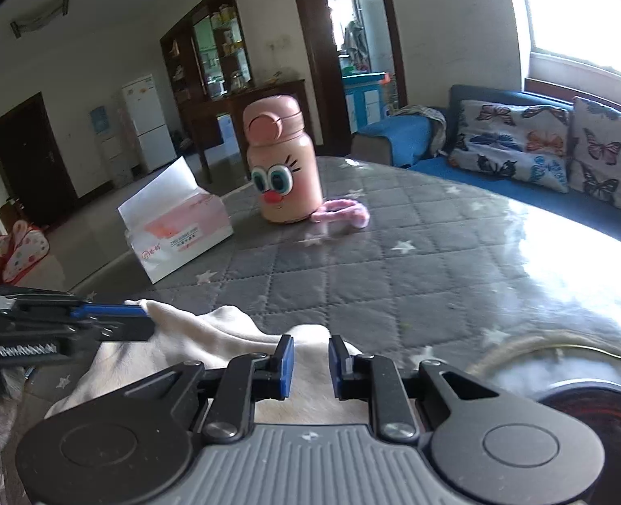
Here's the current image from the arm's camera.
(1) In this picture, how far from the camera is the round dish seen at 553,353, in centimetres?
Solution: 16.2 cm
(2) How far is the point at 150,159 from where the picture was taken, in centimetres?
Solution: 376.9 cm
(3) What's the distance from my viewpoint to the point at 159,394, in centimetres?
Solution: 6.8 cm
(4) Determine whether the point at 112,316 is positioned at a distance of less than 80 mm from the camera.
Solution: no
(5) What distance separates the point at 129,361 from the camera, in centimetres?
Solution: 19.5 cm
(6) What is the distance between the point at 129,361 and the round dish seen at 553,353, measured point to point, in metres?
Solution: 0.329 m
